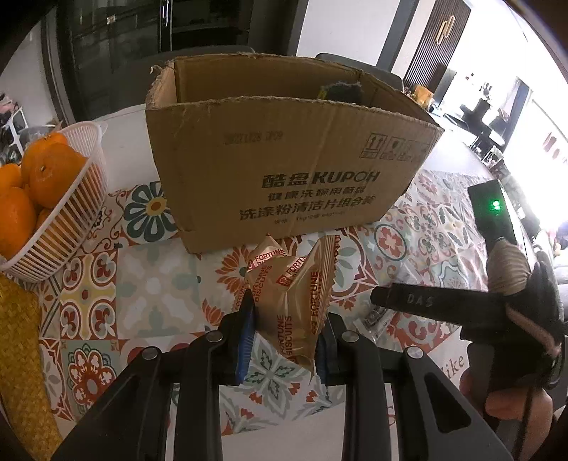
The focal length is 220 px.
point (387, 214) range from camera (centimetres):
28.1
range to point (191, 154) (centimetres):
10.6
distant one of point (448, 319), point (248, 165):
point (248, 165)
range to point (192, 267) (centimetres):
20.1
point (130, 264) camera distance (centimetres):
18.9
